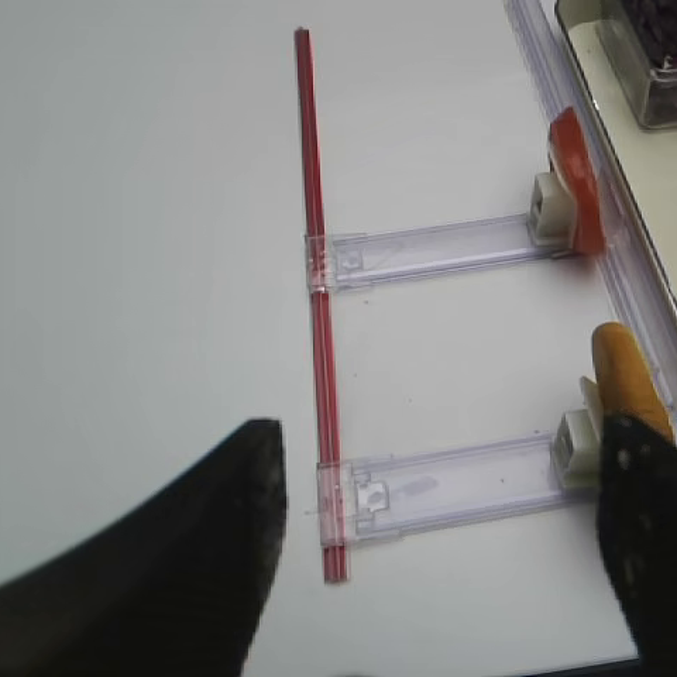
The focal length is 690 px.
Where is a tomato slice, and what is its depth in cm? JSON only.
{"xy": [566, 137], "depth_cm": 36.9}
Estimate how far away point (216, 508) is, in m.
0.088
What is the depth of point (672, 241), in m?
0.404
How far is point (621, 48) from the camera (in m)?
0.467
